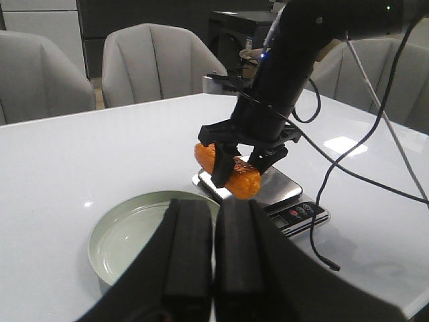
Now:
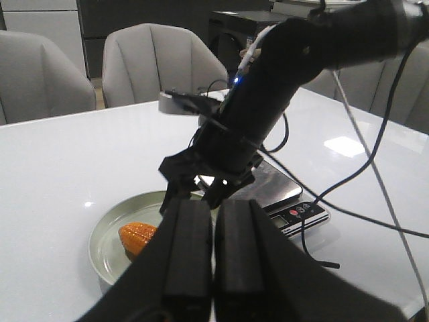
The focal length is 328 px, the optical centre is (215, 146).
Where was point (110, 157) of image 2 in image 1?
[110, 157]
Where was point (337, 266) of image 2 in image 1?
[337, 268]
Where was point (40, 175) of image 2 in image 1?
[40, 175]
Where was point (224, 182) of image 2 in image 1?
moved
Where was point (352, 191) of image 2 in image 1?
[353, 191]
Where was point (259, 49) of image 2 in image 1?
moved
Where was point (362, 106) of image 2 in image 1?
[362, 106]
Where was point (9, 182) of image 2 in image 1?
[9, 182]
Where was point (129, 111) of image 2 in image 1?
[128, 111]
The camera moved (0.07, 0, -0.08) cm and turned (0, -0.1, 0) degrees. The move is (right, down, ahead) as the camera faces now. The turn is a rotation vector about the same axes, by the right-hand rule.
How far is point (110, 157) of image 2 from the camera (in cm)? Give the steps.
Match in image 1: (110, 157)
Lens distortion: small
Corrected for the turn = (110, 157) rotated by (0, 0.1, 0) degrees = (111, 157)
Disparity in x = 111 - 110 = 1 px, too small to triangulate
Depth: about 68.3 cm
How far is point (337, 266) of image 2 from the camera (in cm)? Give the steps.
Match in image 1: (337, 268)
Lens distortion: small
Corrected for the turn = (337, 268) rotated by (0, 0.1, 0) degrees = (338, 268)
Disparity in y = 268 - 266 = 2 px, too small to triangulate
Depth: about 44.6 cm
